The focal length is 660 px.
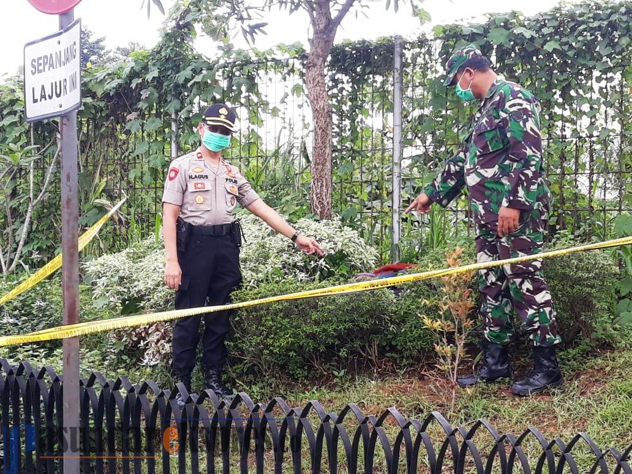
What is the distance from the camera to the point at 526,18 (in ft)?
18.2

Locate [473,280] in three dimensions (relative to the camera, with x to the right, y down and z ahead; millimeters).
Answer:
(998, 274, 4215)

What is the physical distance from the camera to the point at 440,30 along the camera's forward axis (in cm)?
585

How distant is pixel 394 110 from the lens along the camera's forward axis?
610 cm

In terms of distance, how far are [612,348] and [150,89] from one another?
5233 mm

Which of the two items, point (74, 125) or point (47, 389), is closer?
point (74, 125)

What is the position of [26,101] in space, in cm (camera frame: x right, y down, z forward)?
(-102, -48, 234)

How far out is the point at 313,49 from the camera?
18.7ft

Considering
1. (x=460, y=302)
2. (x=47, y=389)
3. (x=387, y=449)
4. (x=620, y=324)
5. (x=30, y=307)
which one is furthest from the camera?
(x=30, y=307)

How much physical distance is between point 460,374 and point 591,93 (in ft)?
9.18

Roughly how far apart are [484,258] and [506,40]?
247 centimetres

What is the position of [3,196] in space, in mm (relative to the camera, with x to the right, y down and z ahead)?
(-3841, -494, 8164)

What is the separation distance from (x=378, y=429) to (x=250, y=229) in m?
3.19

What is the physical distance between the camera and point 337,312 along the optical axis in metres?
4.14

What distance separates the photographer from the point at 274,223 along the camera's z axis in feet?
13.8

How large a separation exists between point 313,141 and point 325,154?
0.16 meters

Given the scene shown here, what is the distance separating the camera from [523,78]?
5625mm

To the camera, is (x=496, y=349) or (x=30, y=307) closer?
(x=496, y=349)

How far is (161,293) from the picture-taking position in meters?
4.52

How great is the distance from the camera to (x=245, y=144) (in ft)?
22.6

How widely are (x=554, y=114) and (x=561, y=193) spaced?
0.66 m

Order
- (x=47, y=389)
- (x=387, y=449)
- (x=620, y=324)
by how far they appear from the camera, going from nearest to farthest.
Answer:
(x=387, y=449), (x=47, y=389), (x=620, y=324)

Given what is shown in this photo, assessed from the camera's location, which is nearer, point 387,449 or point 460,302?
point 387,449
